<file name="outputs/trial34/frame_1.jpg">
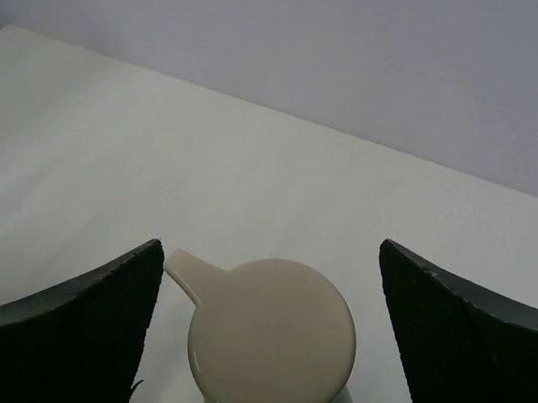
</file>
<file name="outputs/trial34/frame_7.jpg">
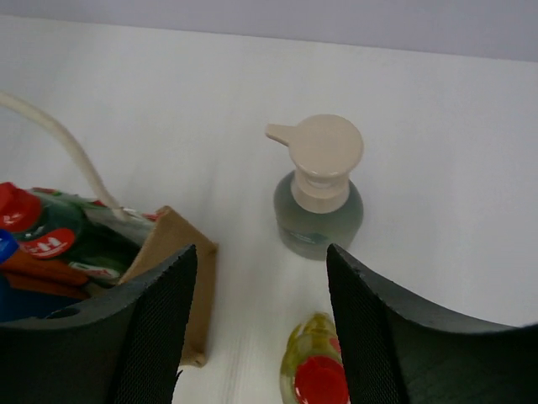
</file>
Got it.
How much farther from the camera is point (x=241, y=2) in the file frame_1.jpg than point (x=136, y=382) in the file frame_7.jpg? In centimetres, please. 31.3
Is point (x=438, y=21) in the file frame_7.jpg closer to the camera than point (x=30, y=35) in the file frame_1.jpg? Yes.
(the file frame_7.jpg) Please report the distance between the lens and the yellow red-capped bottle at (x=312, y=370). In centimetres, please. 16.8
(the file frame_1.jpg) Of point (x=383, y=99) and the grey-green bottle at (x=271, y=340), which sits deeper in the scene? point (x=383, y=99)
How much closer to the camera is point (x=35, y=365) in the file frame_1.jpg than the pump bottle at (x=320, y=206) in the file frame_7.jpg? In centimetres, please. 18.4
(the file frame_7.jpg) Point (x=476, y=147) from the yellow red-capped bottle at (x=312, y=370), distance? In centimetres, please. 39.7
